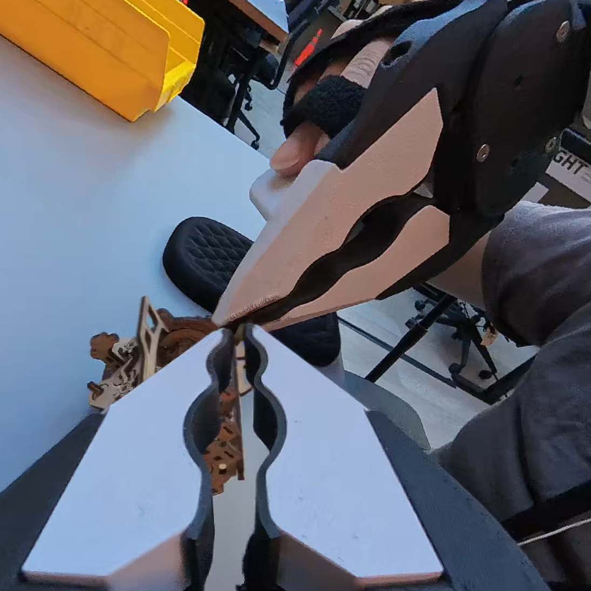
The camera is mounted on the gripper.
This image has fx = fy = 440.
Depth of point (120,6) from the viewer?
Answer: 465 millimeters
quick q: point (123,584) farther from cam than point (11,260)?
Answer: no
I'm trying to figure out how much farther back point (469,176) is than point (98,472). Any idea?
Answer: 111 millimeters
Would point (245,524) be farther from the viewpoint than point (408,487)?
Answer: yes
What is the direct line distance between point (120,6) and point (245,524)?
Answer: 494 millimeters
